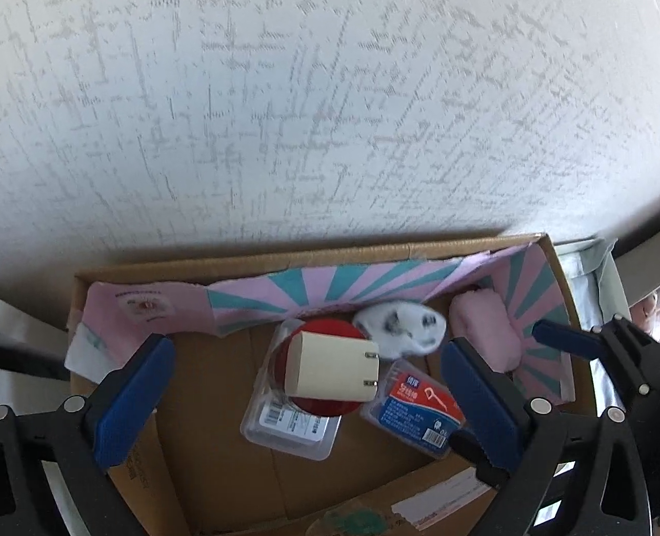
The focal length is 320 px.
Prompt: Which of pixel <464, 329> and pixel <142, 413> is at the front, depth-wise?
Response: pixel <142, 413>

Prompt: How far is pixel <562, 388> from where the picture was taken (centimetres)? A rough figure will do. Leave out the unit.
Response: 21

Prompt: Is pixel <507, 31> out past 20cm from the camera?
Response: Nope.

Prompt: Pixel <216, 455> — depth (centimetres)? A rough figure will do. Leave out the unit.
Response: 20

